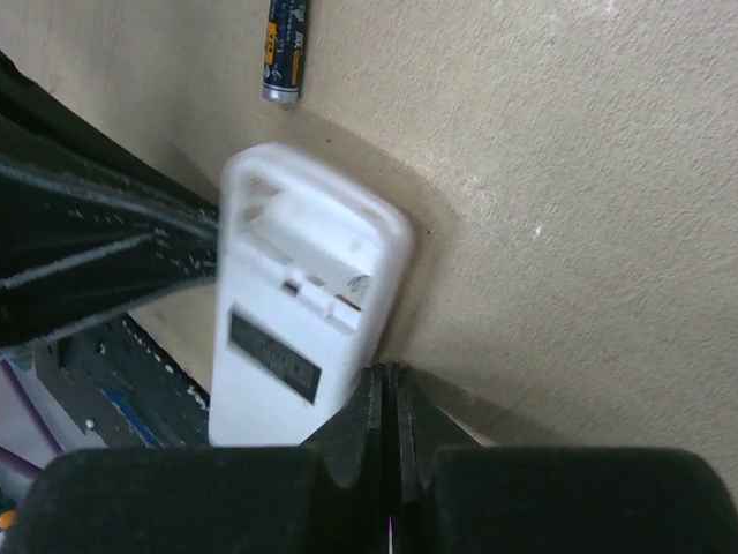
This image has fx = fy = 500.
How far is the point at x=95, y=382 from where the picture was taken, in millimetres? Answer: 304 millimetres
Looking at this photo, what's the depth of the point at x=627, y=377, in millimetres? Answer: 110 millimetres
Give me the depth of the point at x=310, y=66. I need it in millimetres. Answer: 141 millimetres
